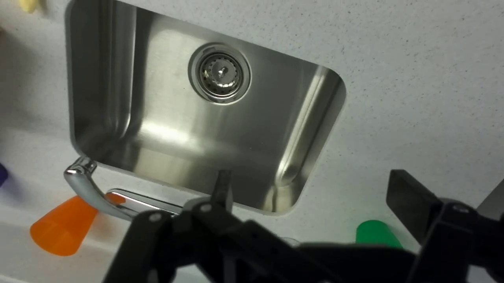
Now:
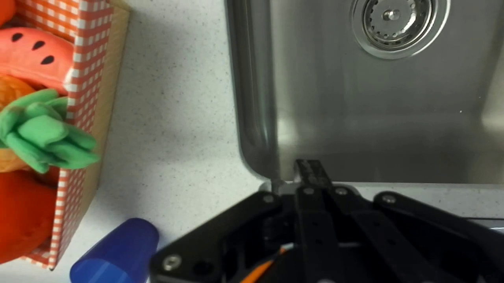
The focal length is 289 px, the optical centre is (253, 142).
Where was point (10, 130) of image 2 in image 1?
out of view
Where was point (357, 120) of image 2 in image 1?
[185, 133]
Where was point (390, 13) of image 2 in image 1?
[220, 71]
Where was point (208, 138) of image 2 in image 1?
[49, 123]
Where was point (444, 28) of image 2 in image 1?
[246, 93]
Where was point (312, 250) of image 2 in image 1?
on the gripper
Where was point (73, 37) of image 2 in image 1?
out of view
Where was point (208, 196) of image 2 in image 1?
[47, 159]
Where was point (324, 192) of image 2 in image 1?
on the gripper
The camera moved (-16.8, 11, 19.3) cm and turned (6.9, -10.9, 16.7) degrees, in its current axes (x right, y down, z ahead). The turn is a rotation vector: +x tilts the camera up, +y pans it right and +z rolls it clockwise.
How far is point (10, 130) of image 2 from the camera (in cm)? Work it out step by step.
In image 1: out of view, so can't triangulate
Depth ≈ 17.8 cm
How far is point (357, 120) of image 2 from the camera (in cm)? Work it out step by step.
In image 1: (185, 133)
Lens distortion: small
With the camera's turn undone = (185, 133) rotated by (-6.9, 10.9, -16.7) degrees = (246, 179)
Parallax in x = 246 − 357 = -111 px
Pixels from centre = 246 − 253 = -7 px
Depth = (focal length × move right − pixels from centre × move ahead) ÷ parallax = (289 × (-16.8) − (-7) × 19.3) ÷ (-111) = (-4855.2 − (-135.1)) ÷ (-111) = -4720.1 ÷ (-111) = 42.5 cm
